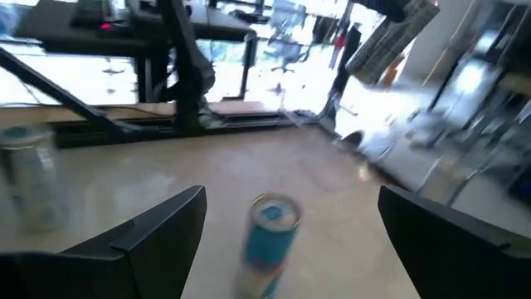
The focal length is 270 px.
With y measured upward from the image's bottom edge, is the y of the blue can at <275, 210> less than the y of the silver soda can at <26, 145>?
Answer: Yes
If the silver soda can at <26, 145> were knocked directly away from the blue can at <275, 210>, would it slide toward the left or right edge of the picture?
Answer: Left
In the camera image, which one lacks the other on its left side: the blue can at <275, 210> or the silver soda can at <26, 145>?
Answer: The silver soda can
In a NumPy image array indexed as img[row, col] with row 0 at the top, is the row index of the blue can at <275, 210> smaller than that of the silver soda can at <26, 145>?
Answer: No
